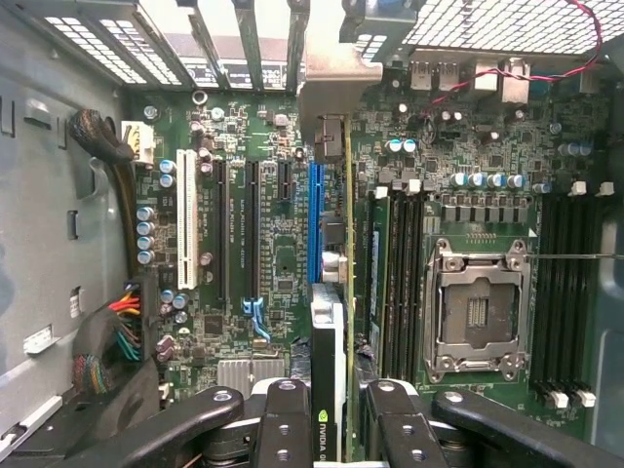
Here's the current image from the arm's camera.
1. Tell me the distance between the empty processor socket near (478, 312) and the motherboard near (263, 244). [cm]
Best guess: 15.7 centimeters.
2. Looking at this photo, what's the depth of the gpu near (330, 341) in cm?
The depth is 12.4 centimeters.
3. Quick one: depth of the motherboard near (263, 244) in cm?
It's roughly 25.4 centimeters from the lens.
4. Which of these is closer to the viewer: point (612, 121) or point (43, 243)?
Point (43, 243) is nearer.
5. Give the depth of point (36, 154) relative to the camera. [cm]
That's 15.9 centimeters.
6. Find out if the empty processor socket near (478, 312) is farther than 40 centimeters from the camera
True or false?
False.
